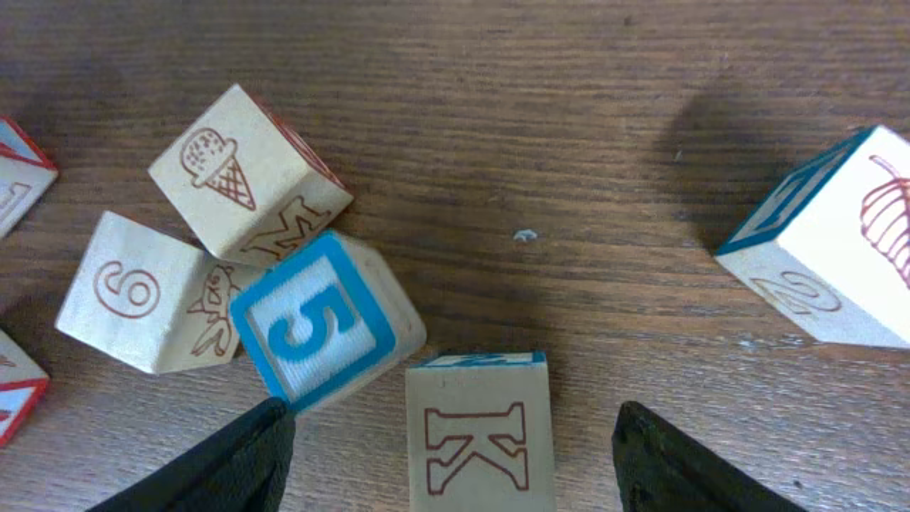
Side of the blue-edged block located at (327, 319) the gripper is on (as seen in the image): right
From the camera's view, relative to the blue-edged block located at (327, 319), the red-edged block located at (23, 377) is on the left.
